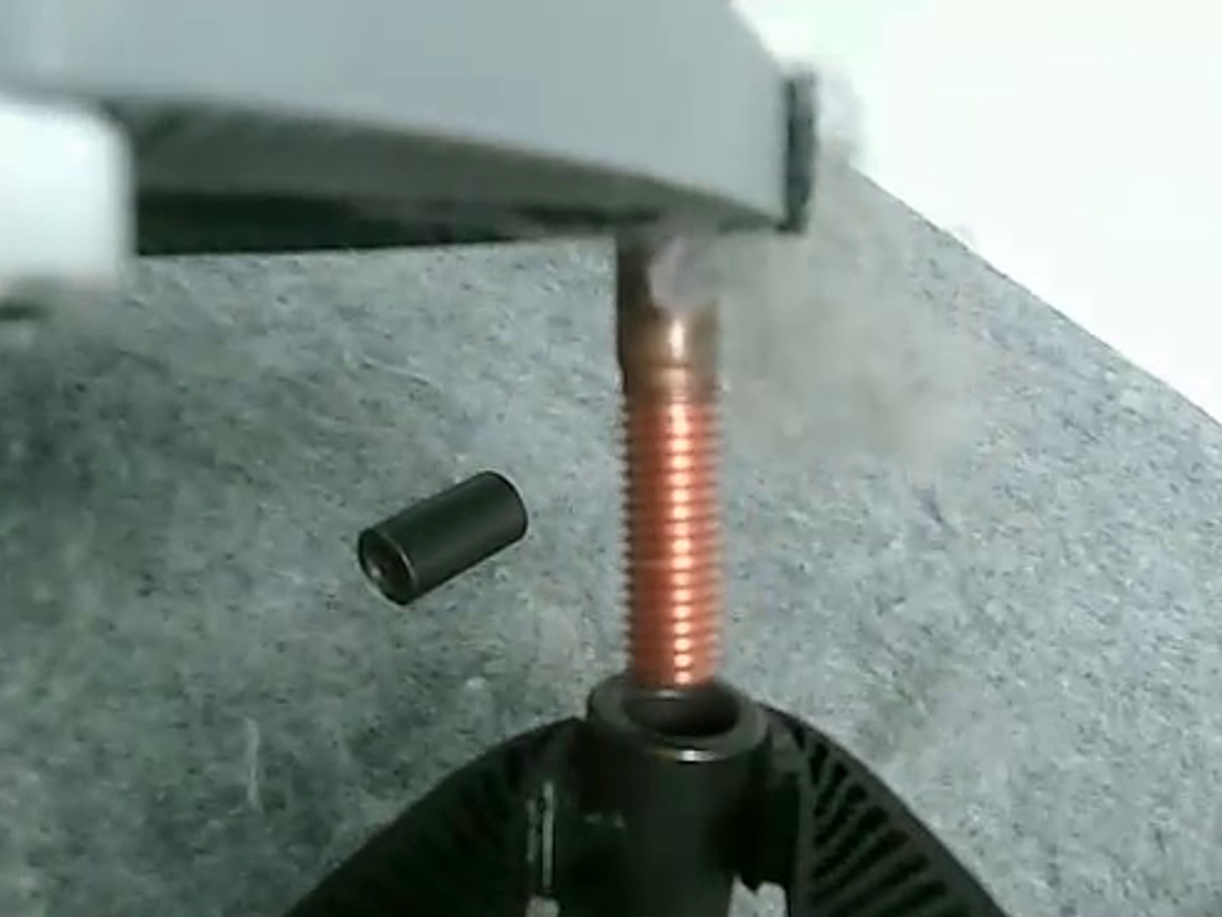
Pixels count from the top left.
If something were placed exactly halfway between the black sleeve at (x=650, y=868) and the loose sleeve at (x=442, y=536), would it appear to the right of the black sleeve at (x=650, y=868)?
no
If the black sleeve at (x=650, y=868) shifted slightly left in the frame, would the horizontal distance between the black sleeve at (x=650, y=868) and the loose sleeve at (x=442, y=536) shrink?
yes
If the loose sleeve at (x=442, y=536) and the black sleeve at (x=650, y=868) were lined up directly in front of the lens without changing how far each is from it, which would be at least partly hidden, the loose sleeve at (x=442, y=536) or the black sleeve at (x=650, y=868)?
the loose sleeve
